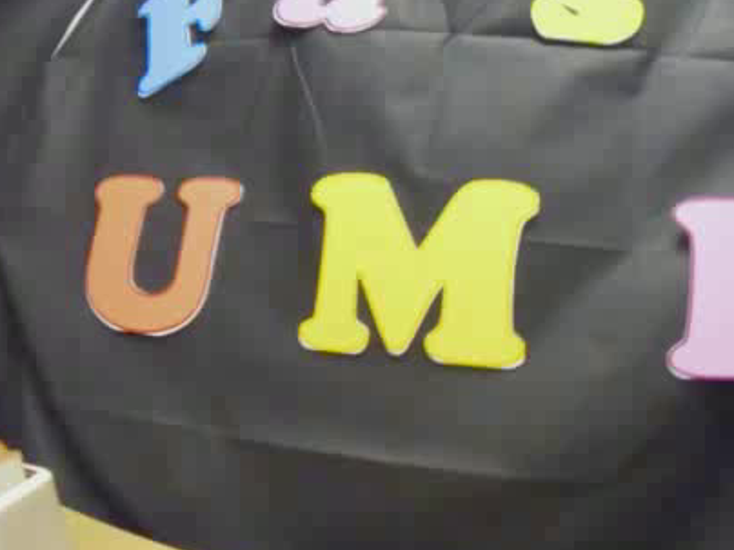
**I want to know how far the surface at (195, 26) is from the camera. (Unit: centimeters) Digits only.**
104.4

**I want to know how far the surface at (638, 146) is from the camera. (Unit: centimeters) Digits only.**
78.5

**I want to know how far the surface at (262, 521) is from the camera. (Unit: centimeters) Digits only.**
85.1

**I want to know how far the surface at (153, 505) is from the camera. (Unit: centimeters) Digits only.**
91.2

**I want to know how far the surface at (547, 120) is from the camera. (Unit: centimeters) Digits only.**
82.3

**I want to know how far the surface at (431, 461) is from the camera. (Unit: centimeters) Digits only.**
79.1

